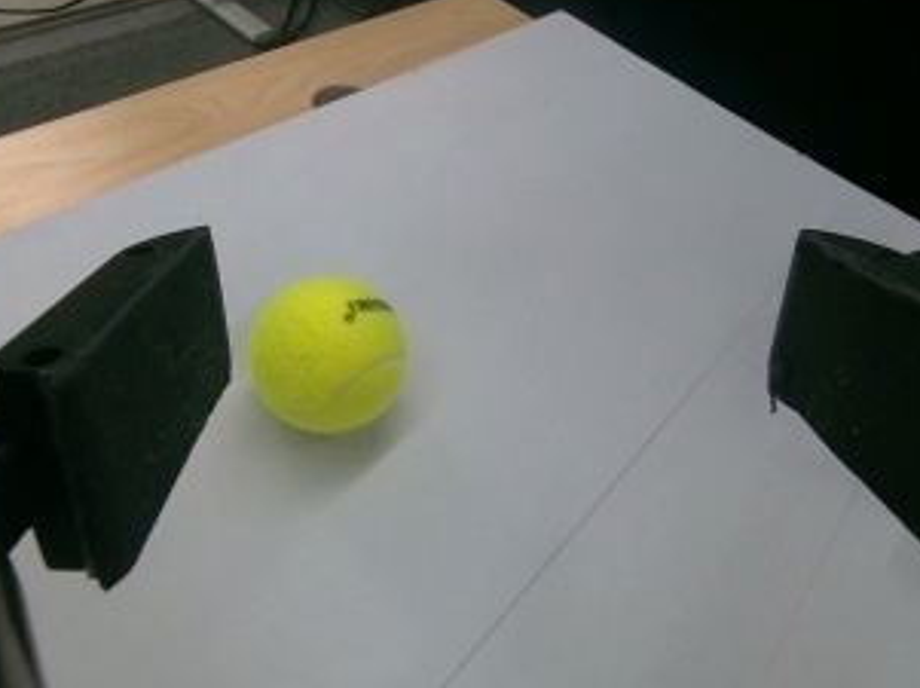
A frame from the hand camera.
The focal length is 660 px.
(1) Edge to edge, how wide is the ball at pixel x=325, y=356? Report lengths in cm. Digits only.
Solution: 6.2
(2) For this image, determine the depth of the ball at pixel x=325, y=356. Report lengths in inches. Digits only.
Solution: 9.9
